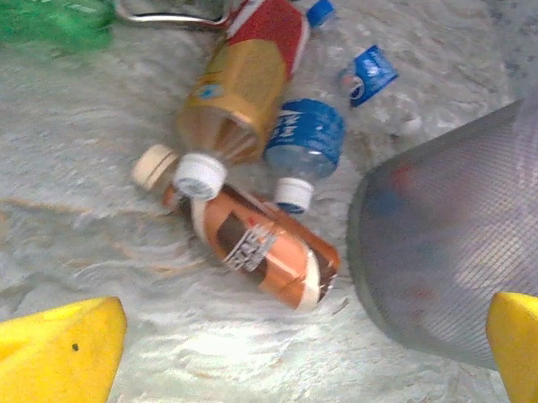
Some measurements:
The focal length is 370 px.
**Question:** In the direction the gripper is pointing, how far off is the brown Nescafe bottle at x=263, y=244? In meters, please. Format: JSON
**Answer:** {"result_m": 0.142}

**Question:** Check whether the brown Nescafe bottle lies right of the TCP. Format: JSON
**Answer:** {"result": false}

**Question:** Is the blue cap beyond where the jaws end up after a 0.55 m advance along their pointing direction? Format: JSON
**Answer:** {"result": false}

